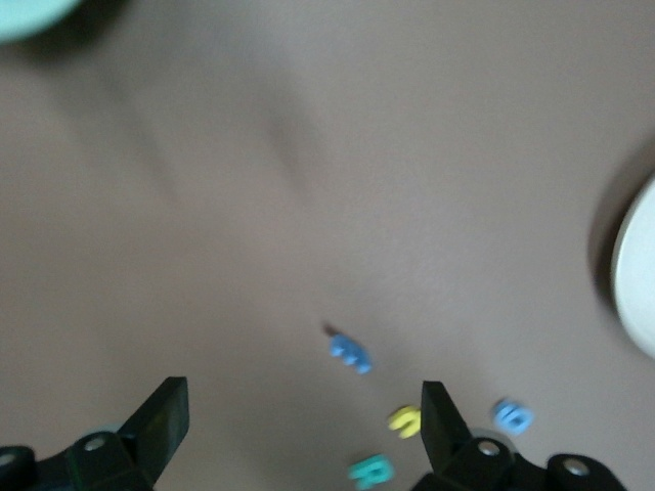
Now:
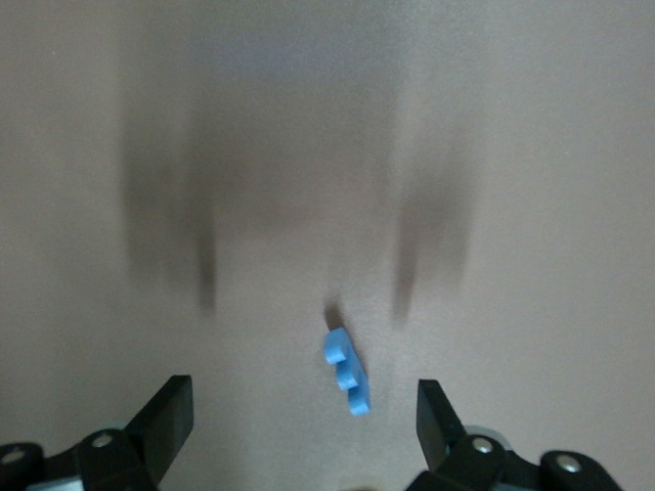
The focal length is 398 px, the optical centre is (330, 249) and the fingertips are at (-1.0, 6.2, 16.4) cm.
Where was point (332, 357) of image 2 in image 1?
[336, 351]
